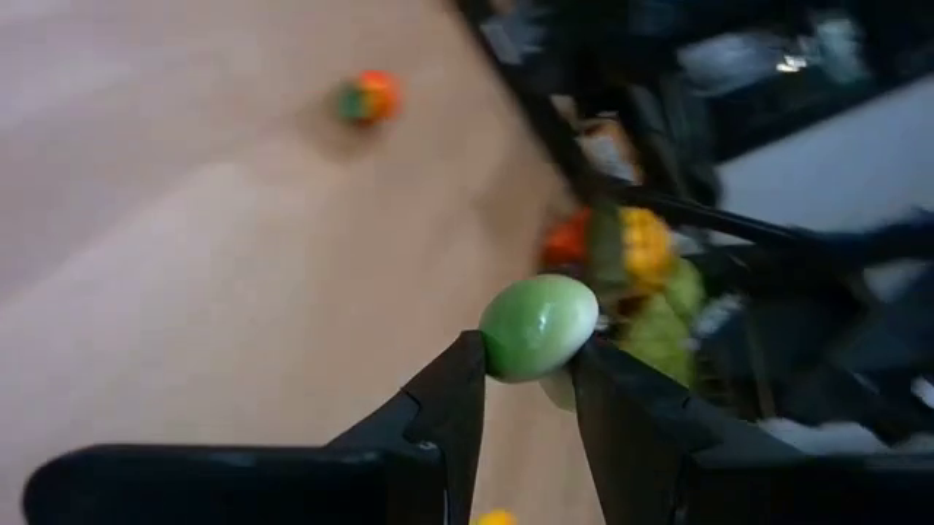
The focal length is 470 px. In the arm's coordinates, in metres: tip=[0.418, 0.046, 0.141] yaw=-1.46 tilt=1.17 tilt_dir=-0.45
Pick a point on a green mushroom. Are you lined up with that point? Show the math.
Green mushroom: at (540, 315)
Going straight down, the gripper lands at: (515, 350)
Gap right in the image: about -0.007 m, ignoring height (the point only appears right of the landing spot because of the viewpoint)
Gap up in the image: about 0.004 m
Image right, in the arm's axes = (cos(yaw), sin(yaw)) = (cos(-1.46), sin(-1.46)) = (0.111, -0.994)
Image up, in the arm's axes = (-sin(yaw), cos(yaw)) = (0.994, 0.111)
Move = gap right * image right + gap up * image up = -0.007 * (0.111, -0.994) + 0.004 * (0.994, 0.111) = (0.003, 0.007) m
New position = tip + move = (0.418, 0.046) + (0.003, 0.007) = (0.421, 0.053) m
Length of the move = sqrt(0.003^2 + 0.007^2) = 0.008 m
Lined up (within 0.02 m)? 0.008 < 0.02, so yes
